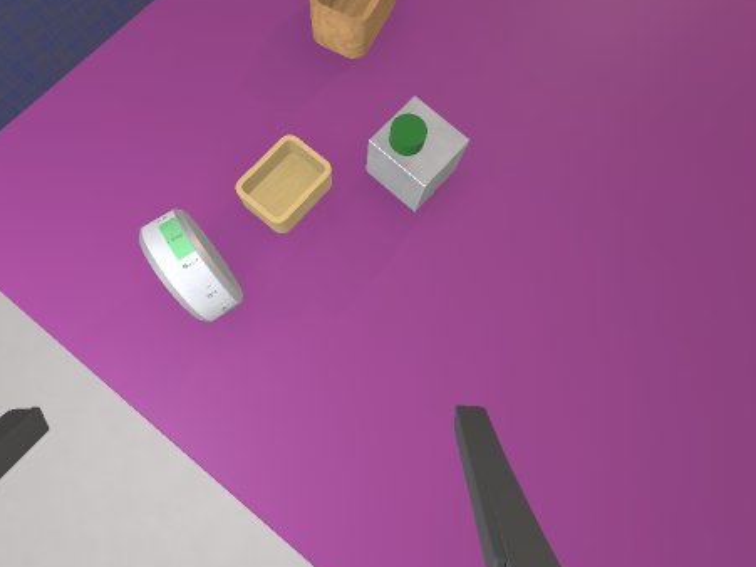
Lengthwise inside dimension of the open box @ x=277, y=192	64 mm
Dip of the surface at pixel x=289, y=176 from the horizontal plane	0 degrees
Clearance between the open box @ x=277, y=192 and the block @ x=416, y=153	34 mm
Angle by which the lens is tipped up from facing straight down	14 degrees
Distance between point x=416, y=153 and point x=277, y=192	130 mm
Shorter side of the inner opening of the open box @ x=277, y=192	45 mm
